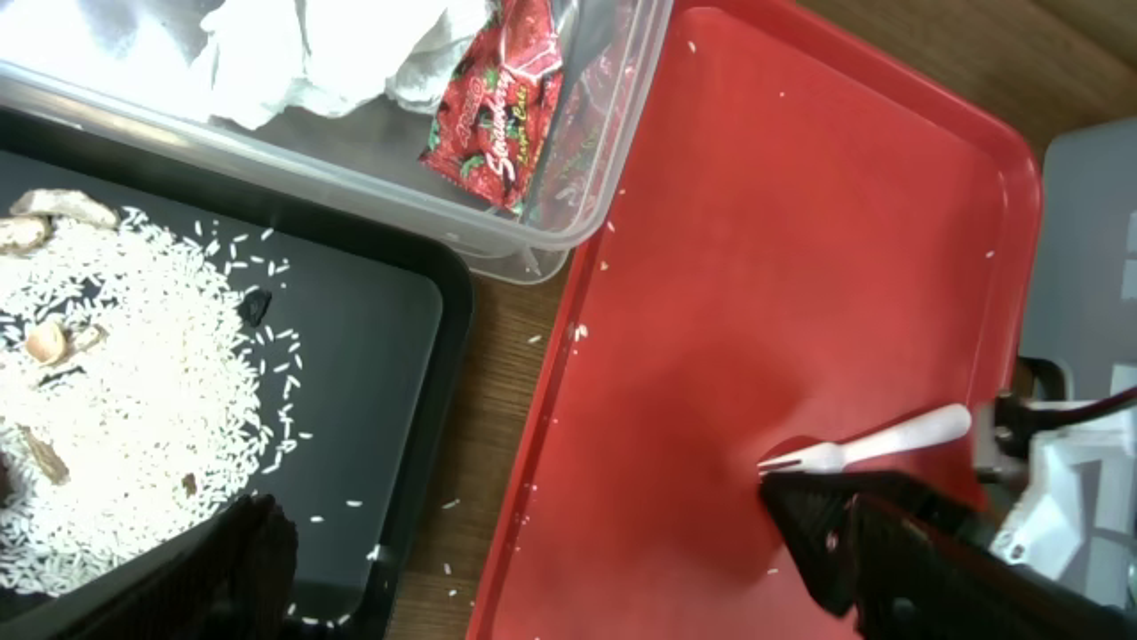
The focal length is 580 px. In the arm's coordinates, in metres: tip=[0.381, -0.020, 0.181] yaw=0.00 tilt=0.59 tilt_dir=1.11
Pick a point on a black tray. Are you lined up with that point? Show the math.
Black tray: pixel (377, 299)
Going straight down, the gripper lands at: (454, 416)
Gap right in the picture ≈ -0.037 m
Gap up in the picture ≈ 0.055 m
Picture right, in the arm's axes = (cos(yaw), sin(yaw)) = (cos(0.00), sin(0.00)) = (1.000, 0.000)
Picture up, in the arm's axes = (-sin(yaw), cos(yaw)) = (0.000, 1.000)
Move = gap right * picture right + gap up * picture up = -0.037 * (1.000, 0.000) + 0.055 * (0.000, 1.000) = (-0.037, 0.055) m
New position = tip + move = (0.381, -0.020) + (-0.037, 0.055) = (0.344, 0.035) m
Length of the move = sqrt((-0.037)^2 + 0.055^2) = 0.066 m
Lined up (within 0.02 m)? 0.066 >= 0.02, so no
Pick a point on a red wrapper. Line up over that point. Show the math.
Red wrapper: pixel (500, 98)
Going straight down, the gripper lands at: (454, 416)
Gap right in the picture ≈ 0.016 m
Gap up in the picture ≈ 0.151 m
Picture right, in the arm's axes = (cos(yaw), sin(yaw)) = (cos(0.00), sin(0.00)) = (1.000, 0.000)
Picture up, in the arm's axes = (-sin(yaw), cos(yaw)) = (0.000, 1.000)
Move = gap right * picture right + gap up * picture up = 0.016 * (1.000, 0.000) + 0.151 * (0.000, 1.000) = (0.016, 0.151) m
New position = tip + move = (0.381, -0.020) + (0.016, 0.151) = (0.397, 0.131) m
Length of the move = sqrt(0.016^2 + 0.151^2) = 0.152 m
Lined up before the move (within 0.02 m)? 0.152 >= 0.02, so no
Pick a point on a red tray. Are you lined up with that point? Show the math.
Red tray: pixel (795, 294)
Going straight down, the gripper lands at: (454, 416)
Gap right in the picture ≈ 0.193 m
Gap up in the picture ≈ 0.067 m
Picture right, in the arm's axes = (cos(yaw), sin(yaw)) = (cos(0.00), sin(0.00)) = (1.000, 0.000)
Picture up, in the arm's axes = (-sin(yaw), cos(yaw)) = (0.000, 1.000)
Move = gap right * picture right + gap up * picture up = 0.193 * (1.000, 0.000) + 0.067 * (0.000, 1.000) = (0.193, 0.067) m
New position = tip + move = (0.381, -0.020) + (0.193, 0.067) = (0.574, 0.047) m
Length of the move = sqrt(0.193^2 + 0.067^2) = 0.204 m
Lined up (within 0.02 m)? 0.204 >= 0.02, so no
